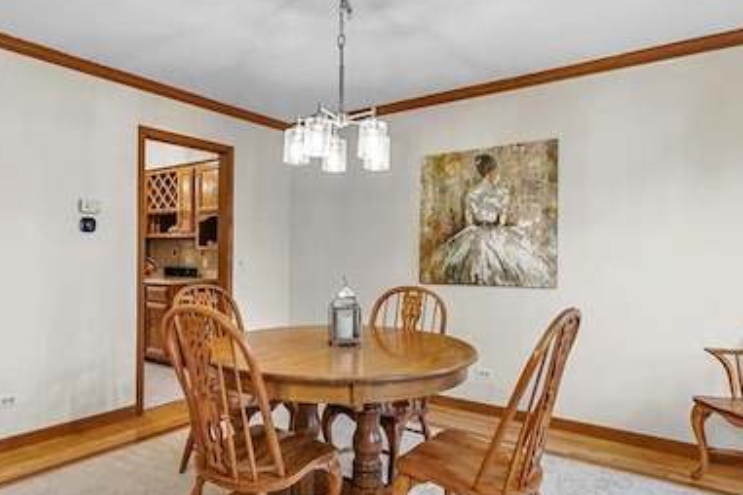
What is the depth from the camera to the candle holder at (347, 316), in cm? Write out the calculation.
Edges: (346, 278), (345, 346)
Actual span across the line of sight ≈ 29.8 cm
Span in pixels = √((346 - 345)² + (346 - 278)²) = 68 px
Focal length ≈ 540 px
Depth = focal length · actual span / span in pixels = 540 · 29.8 / 68 = 236.6 cm
